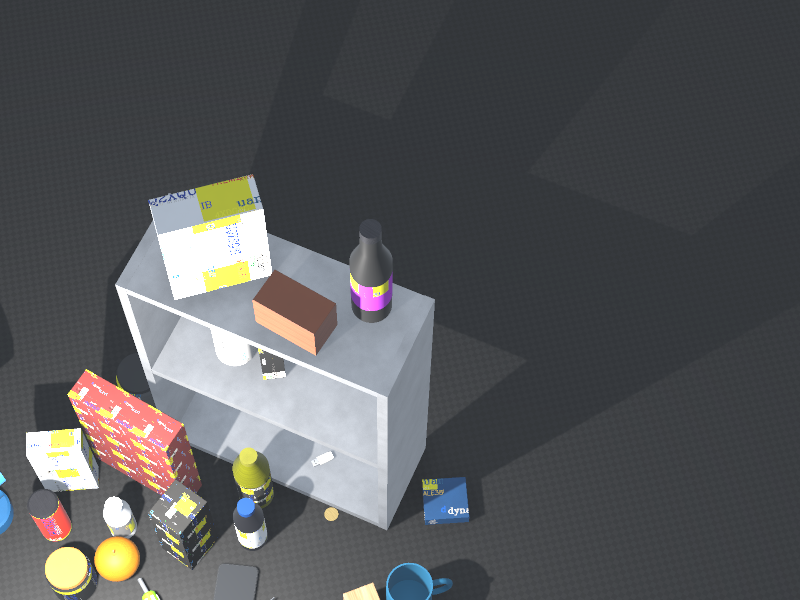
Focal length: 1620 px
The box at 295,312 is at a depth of 2.3m.
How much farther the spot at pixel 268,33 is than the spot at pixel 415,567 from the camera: 0.6m.
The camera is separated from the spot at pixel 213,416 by 2.9m.
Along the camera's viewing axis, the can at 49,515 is 2.7m out.
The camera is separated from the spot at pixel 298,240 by 3.1m.
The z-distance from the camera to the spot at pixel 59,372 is 3.0m.
